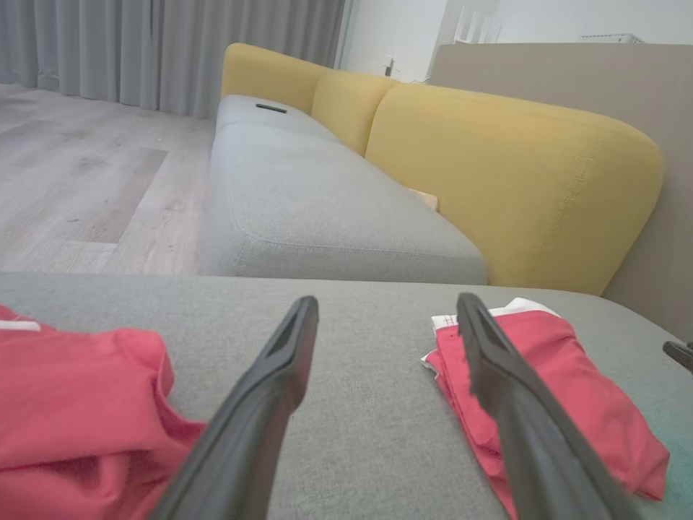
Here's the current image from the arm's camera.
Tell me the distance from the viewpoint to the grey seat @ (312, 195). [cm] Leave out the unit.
75

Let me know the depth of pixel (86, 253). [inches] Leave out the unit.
41

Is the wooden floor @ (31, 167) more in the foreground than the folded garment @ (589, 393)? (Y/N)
N.

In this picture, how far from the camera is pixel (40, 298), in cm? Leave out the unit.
31

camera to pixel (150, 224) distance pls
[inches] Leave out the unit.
50

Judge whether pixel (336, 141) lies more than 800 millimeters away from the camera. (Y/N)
Y.

